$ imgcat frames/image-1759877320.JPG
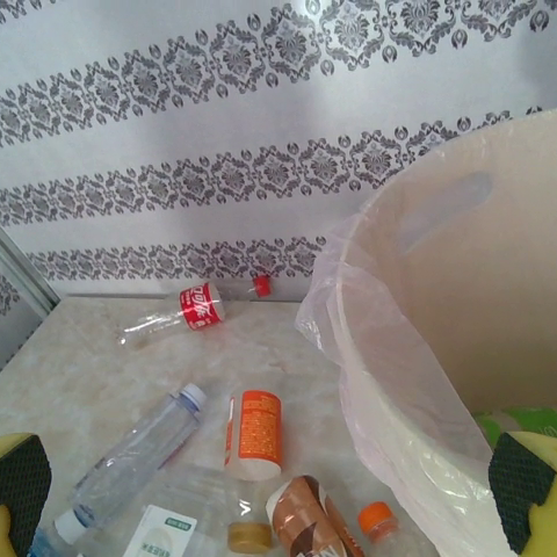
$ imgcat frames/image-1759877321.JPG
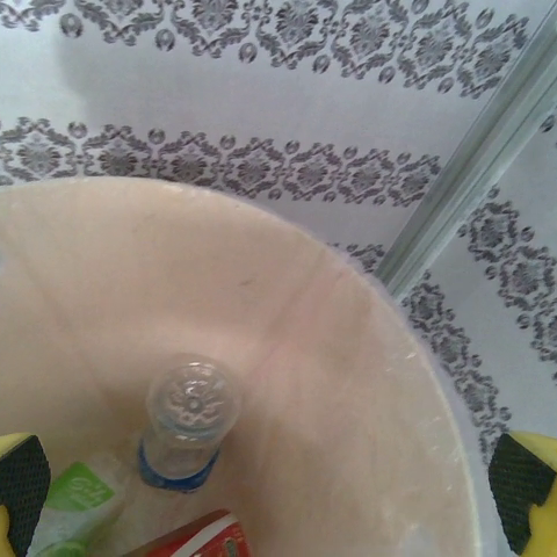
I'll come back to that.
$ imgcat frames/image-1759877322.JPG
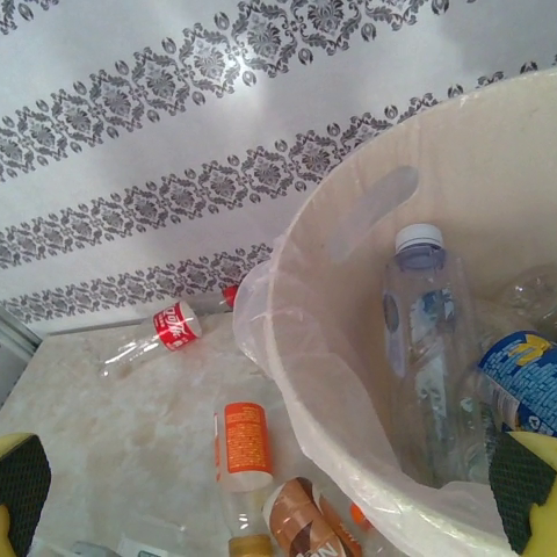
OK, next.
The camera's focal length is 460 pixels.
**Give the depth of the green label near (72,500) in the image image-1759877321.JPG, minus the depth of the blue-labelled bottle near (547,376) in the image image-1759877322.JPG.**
3.6 inches

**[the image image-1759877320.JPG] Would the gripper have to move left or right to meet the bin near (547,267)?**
right

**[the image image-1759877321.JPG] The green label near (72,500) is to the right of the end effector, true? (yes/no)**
no

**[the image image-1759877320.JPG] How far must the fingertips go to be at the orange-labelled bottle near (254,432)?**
approximately 15.2 inches

